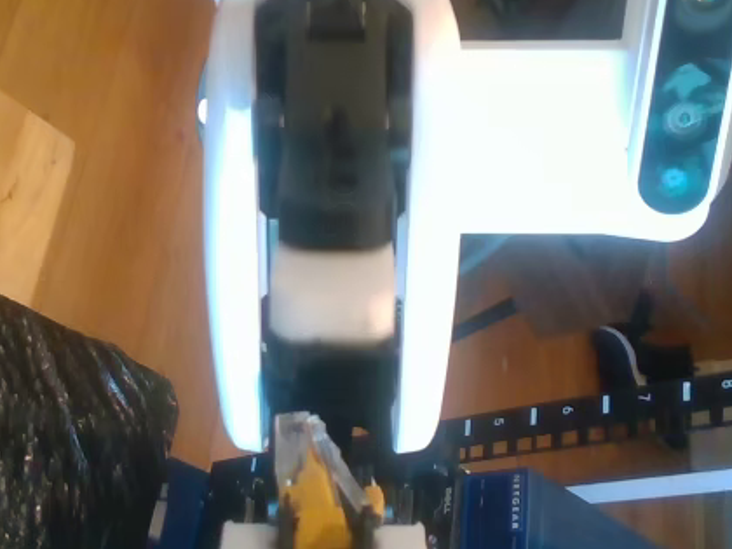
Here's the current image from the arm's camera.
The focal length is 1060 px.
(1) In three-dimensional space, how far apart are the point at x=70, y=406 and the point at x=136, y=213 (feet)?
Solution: about 4.5 ft
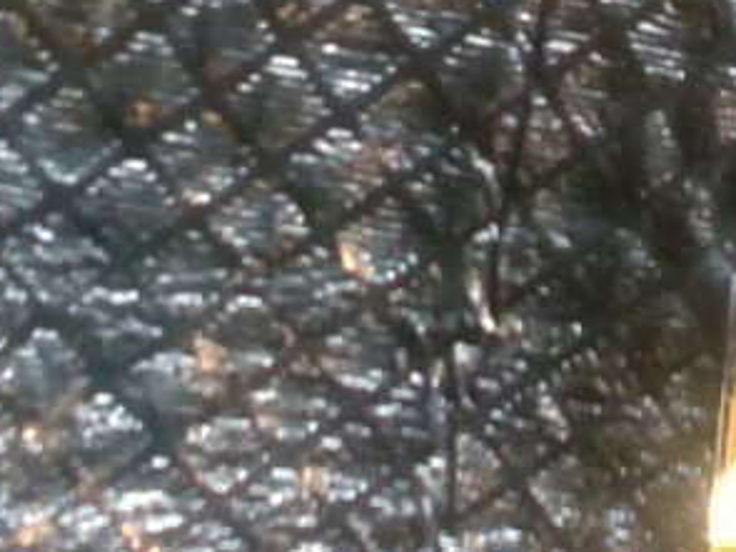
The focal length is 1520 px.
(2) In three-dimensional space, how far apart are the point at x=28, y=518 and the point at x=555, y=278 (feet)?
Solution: about 0.2 ft
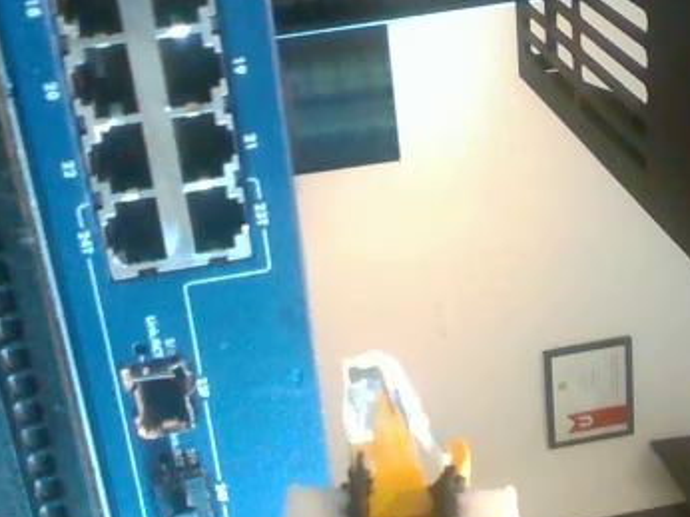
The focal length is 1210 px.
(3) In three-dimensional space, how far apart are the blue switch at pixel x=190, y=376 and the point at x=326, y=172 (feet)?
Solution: about 9.3 ft
